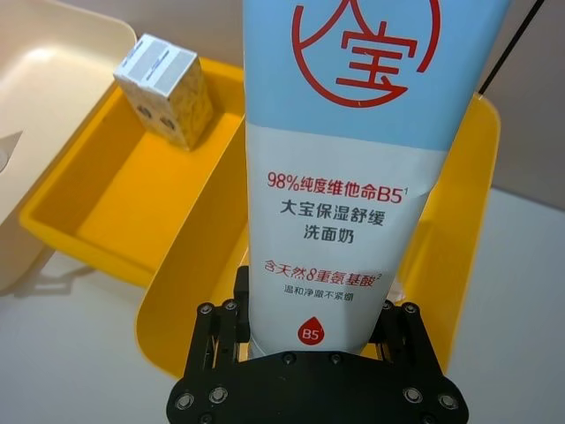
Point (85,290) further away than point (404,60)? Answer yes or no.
Yes.

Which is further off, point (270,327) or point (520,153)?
My answer is point (520,153).

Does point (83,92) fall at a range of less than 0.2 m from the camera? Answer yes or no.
No.

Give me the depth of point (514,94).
Close to 0.281 m.

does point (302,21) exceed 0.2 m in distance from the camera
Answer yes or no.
No.

